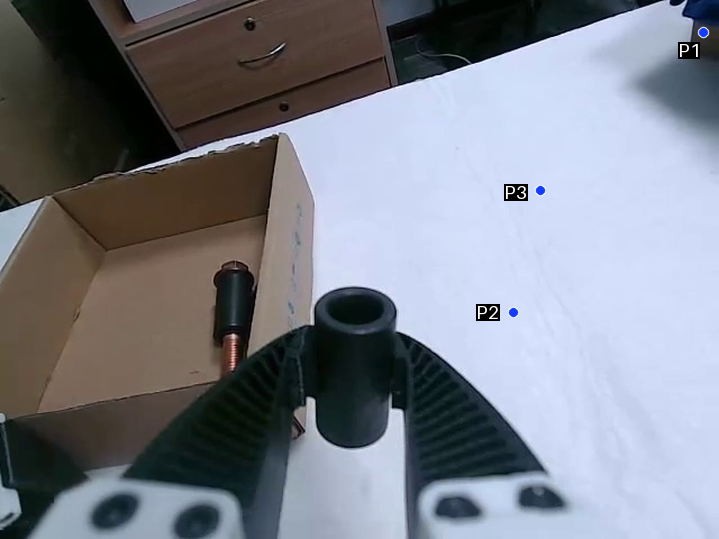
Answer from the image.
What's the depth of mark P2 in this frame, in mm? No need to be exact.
It's about 217 millimetres away.

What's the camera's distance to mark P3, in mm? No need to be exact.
It's about 256 millimetres away.

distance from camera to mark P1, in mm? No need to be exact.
Around 276 millimetres.

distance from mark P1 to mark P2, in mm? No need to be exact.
I get 201 millimetres.

